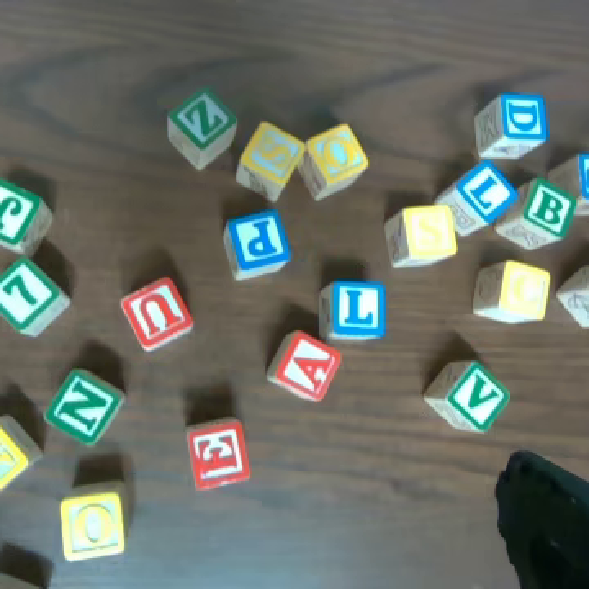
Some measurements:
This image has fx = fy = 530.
**Question:** As seen from the camera, a string stretched from the gripper to the cropped cube seen at (x=12, y=218) would run in which direction, left or right?
Options: left | right
**Answer:** left

**Question:** Would nudging the green picture cube seen at (x=89, y=401) a little to the left in the camera's view make the gap between the green picture cube seen at (x=89, y=401) and the gripper smaller or larger?
Options: larger | smaller
**Answer:** larger

**Question:** If pixels are streamed from the bottom row upward, does the green picture cube seen at (x=89, y=401) arrive before the cropped cube seen at (x=12, y=218)?
Options: no | yes
**Answer:** yes

